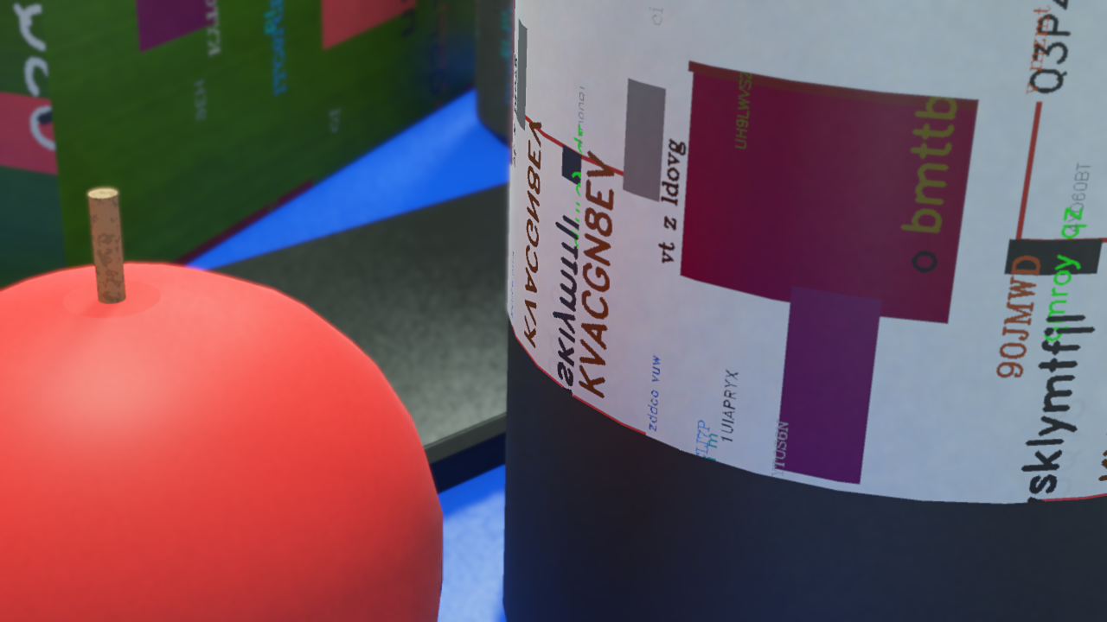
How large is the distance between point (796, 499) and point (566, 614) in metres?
0.036

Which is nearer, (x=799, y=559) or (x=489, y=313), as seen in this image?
(x=799, y=559)

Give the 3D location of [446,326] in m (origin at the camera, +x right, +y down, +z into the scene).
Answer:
(-0.017, 0.002, 0.260)

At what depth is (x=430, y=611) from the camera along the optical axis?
0.508 feet

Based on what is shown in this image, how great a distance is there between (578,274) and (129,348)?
4.5cm

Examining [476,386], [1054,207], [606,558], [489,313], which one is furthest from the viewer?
[489,313]

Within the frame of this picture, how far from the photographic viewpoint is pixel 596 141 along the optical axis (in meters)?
0.155

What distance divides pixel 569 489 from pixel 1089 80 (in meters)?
0.068

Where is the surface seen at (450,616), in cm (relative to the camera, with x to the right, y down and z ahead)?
(-1.3, 3.8, 20.1)

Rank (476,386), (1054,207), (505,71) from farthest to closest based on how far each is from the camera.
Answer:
(505,71) > (476,386) > (1054,207)

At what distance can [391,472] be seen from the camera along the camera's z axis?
0.489 feet

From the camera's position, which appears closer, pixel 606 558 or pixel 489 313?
pixel 606 558

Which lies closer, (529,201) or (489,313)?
(529,201)

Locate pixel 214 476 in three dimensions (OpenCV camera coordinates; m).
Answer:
(-0.028, 0.014, 0.135)

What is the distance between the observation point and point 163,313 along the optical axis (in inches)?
5.78

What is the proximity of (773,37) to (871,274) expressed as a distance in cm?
2.2

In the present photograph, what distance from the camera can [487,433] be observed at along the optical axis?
0.754 feet

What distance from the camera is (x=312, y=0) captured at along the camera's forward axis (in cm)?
32.6

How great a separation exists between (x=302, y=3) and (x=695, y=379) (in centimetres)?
19.2

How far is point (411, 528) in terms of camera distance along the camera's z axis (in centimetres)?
15.0

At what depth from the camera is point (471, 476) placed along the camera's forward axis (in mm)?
229

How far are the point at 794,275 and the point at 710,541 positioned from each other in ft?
0.099

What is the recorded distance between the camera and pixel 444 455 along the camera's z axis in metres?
0.224
